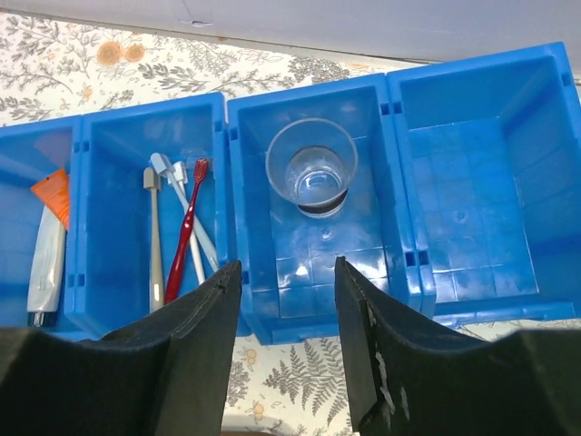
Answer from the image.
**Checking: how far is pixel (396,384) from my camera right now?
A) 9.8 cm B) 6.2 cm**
B

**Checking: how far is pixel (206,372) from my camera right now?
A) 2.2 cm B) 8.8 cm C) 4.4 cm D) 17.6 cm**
B

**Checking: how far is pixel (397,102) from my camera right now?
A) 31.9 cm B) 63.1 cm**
A

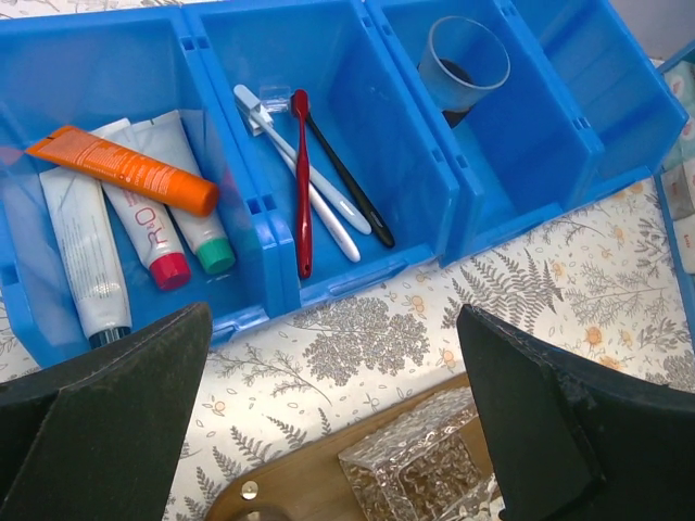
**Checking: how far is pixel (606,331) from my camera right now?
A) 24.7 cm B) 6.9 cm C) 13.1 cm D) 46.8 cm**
D

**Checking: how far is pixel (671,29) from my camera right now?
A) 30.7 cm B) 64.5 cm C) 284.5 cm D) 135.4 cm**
B

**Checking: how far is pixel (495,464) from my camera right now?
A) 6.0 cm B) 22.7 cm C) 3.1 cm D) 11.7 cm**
D

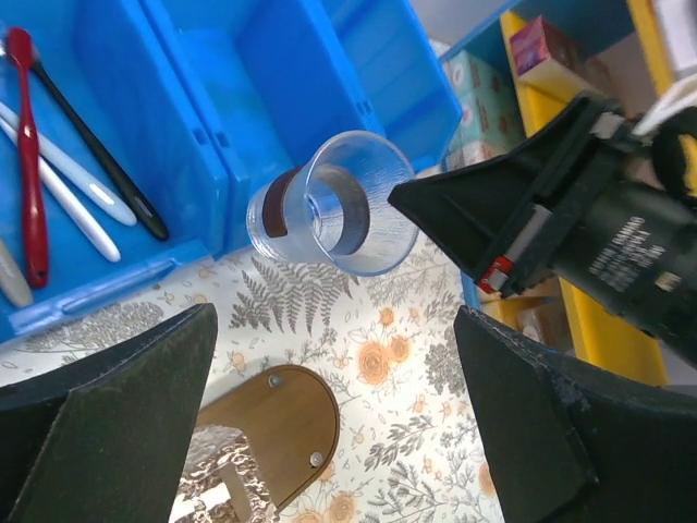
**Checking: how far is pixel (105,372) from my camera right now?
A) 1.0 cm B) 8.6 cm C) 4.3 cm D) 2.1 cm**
B

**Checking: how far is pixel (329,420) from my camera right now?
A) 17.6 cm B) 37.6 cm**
B

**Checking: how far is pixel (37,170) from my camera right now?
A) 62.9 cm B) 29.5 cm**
B

